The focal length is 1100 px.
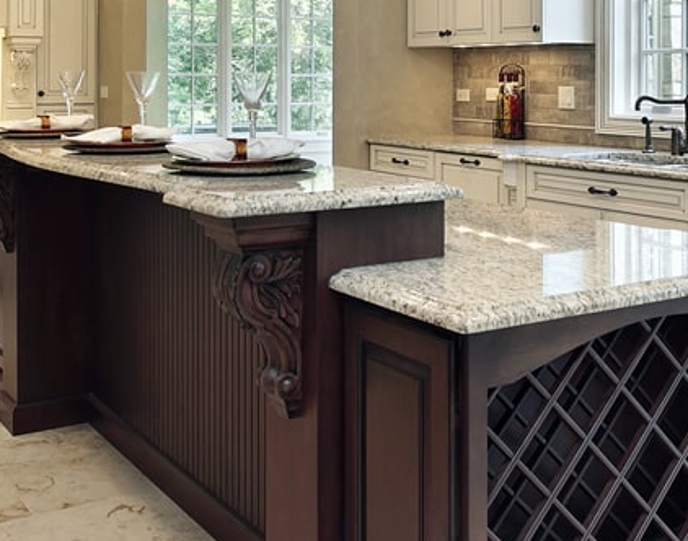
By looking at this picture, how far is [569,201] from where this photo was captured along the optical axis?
15.5 feet

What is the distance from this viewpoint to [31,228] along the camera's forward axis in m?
3.92

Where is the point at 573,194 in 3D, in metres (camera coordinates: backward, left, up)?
(-4.71, -0.99, 0.33)

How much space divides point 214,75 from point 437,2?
326cm

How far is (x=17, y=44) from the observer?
6.68 m

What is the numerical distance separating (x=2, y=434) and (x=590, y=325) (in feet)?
9.21

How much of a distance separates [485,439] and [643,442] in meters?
0.37

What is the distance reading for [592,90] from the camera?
5.60m

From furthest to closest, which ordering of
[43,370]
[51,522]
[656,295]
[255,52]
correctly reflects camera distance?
[255,52], [43,370], [51,522], [656,295]

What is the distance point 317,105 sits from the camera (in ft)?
31.0

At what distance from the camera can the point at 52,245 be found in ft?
13.0

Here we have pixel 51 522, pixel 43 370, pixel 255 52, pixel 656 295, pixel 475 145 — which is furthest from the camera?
pixel 255 52

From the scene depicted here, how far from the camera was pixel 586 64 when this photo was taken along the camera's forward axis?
5.63 metres

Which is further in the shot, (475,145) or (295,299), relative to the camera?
(475,145)

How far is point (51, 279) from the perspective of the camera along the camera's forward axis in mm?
4005

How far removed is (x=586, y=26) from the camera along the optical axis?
5509 millimetres

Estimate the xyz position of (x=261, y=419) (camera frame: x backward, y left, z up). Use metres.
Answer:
(-2.66, 0.20, -0.36)

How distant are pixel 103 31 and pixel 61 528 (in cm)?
508

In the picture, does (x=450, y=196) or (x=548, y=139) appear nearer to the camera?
(x=450, y=196)

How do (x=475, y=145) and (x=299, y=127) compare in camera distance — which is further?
(x=299, y=127)

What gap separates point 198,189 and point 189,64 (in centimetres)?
712

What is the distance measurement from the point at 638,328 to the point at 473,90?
15.3 feet

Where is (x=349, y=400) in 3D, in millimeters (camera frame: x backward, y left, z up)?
(-1938, -10, -229)
